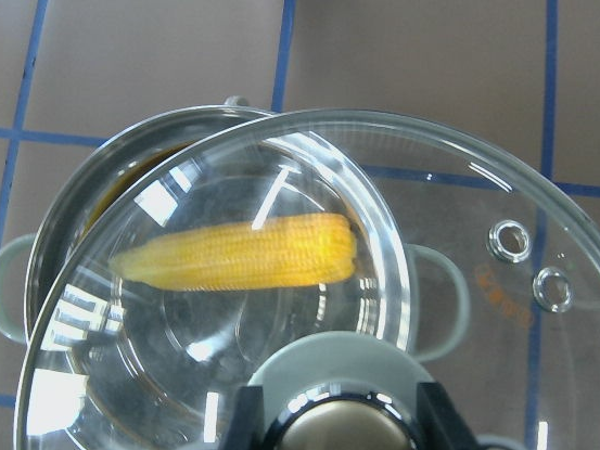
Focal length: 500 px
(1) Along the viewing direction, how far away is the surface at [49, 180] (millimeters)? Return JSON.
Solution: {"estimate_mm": 474}
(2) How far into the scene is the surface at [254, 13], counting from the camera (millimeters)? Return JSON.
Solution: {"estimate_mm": 478}
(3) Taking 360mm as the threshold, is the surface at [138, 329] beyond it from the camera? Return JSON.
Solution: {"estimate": false}
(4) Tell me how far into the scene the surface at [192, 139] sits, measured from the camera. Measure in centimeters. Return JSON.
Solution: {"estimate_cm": 34.3}
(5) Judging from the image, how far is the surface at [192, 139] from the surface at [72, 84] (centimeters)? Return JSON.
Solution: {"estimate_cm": 21.8}
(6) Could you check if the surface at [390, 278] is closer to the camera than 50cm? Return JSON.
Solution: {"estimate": true}
